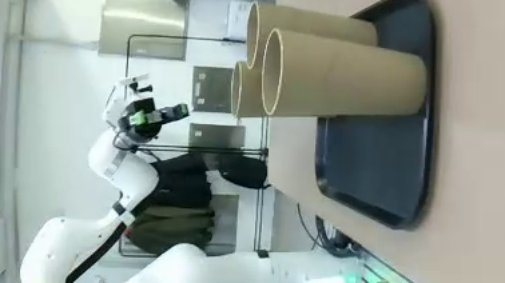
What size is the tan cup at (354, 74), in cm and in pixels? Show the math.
Actual span ~ 17.3 cm
Opposite edges: (262, 72), (426, 76)
Span in the image = sqrt((426 - 262)**2 + (76 - 72)**2) = 164 px
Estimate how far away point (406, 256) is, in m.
0.492
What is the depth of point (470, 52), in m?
0.390
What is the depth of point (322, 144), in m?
0.776
